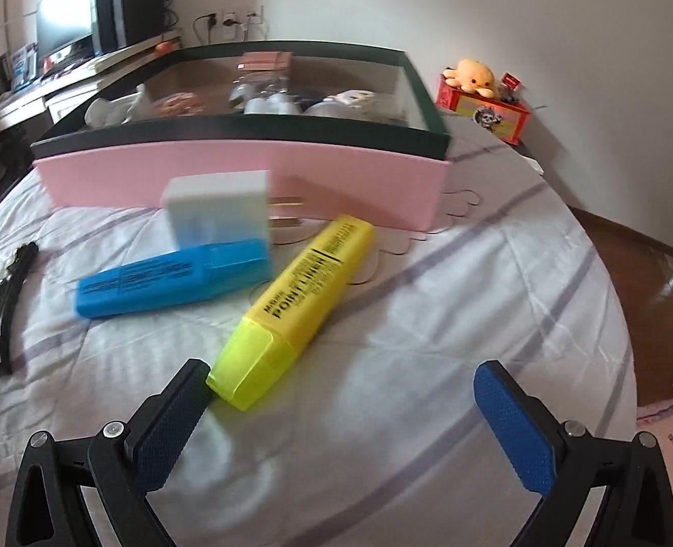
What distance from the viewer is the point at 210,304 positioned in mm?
129

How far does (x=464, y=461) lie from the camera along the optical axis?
0.090 metres

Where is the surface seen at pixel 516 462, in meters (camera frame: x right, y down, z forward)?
(0.052, 0.055, 0.068)

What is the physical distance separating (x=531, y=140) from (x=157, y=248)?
153.8cm

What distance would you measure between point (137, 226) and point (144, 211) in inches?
0.54

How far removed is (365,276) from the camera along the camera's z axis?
144 mm

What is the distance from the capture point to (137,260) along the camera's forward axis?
0.462 feet

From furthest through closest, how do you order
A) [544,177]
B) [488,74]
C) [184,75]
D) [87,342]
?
1. [544,177]
2. [488,74]
3. [184,75]
4. [87,342]

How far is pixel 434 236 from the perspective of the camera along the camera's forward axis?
16.3cm

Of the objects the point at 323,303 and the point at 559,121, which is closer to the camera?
the point at 323,303

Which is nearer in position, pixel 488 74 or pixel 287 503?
pixel 287 503

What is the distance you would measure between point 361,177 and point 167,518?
0.542 feet

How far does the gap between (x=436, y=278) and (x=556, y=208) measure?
0.481 ft

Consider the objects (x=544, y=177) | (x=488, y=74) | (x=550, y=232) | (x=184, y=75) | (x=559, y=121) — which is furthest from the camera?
(x=544, y=177)

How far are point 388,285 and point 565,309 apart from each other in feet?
0.331

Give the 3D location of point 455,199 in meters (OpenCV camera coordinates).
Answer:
(0.077, -0.048, 0.188)

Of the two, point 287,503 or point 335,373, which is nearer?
point 287,503

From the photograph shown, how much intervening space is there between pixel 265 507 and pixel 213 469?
2.2 centimetres

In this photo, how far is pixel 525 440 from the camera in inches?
2.60

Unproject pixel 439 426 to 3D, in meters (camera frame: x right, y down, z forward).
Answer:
(0.037, 0.055, 0.099)

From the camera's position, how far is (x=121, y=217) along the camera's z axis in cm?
16.0

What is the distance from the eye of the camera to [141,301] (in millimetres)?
117

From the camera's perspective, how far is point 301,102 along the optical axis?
8.75 inches
